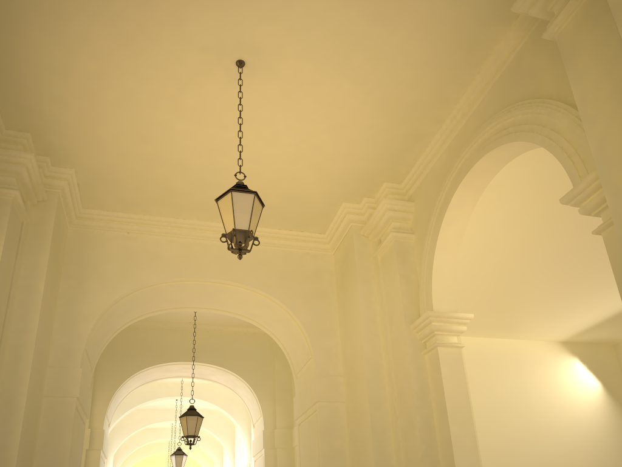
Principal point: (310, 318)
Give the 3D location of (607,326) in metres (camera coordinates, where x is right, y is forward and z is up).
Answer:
(8.42, 15.09, -0.22)

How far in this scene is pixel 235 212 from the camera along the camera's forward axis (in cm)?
512

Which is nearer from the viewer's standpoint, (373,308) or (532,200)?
(373,308)

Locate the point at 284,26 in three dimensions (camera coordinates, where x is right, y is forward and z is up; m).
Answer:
(-0.28, 5.67, 3.11)

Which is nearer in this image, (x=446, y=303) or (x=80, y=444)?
(x=446, y=303)

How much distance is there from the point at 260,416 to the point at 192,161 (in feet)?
23.5

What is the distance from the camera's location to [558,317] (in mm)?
14287

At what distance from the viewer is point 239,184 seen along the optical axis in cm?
533

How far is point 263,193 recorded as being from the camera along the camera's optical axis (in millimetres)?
8356

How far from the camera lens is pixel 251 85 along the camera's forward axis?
6.38 m

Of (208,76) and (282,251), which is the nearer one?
(208,76)

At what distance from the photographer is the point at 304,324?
355 inches

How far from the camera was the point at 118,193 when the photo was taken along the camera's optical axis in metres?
8.19

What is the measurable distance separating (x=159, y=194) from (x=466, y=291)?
24.3ft

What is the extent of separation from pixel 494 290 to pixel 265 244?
19.7ft

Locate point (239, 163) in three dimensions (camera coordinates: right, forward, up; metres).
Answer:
(-1.03, 7.69, 2.23)

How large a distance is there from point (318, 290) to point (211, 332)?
189 inches

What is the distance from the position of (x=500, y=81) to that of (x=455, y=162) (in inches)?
42.3

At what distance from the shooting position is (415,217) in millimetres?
8044

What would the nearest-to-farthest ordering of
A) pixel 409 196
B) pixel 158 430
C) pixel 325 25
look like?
pixel 325 25, pixel 409 196, pixel 158 430

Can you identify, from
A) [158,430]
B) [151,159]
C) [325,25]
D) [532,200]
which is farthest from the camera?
[158,430]

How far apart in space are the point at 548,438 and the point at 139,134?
1310 cm

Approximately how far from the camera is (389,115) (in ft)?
22.8
